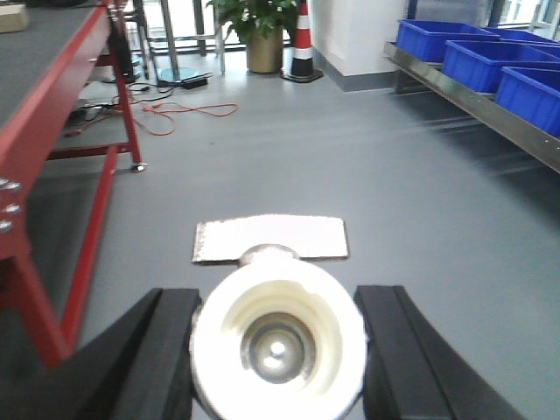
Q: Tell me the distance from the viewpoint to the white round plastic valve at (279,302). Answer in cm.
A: Roughly 10.4 cm.
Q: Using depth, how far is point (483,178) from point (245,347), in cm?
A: Roughly 228.9 cm.
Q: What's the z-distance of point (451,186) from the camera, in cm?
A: Roughly 207.3 cm.
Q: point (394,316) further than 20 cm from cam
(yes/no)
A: No.
